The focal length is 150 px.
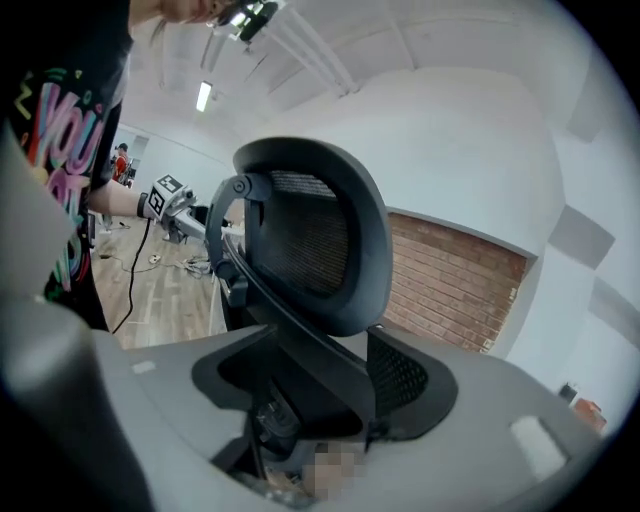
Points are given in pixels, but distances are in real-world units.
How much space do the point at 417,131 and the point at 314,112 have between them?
4.739ft

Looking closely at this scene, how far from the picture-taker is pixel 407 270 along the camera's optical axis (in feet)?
2.836

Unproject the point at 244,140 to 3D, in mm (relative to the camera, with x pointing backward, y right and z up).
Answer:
(-3415, -2135, 3139)

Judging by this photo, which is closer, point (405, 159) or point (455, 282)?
point (455, 282)

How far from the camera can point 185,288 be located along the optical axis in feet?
4.520

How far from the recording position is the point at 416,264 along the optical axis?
2.735 ft

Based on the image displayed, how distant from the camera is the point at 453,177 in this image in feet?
2.182

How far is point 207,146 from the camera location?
3.051m

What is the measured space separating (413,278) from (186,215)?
1066 mm

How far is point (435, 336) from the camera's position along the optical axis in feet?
2.265

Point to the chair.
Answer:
(310, 250)

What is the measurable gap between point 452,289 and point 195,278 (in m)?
2.591

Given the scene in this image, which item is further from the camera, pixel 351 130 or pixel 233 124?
pixel 233 124

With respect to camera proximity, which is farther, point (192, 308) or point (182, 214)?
point (192, 308)

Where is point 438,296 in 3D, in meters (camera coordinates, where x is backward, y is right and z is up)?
(-0.727, 0.683, -0.258)

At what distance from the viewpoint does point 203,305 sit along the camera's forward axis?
1.292 metres

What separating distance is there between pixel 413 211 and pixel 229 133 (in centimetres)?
514.4

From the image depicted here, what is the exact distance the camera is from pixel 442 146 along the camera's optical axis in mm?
695
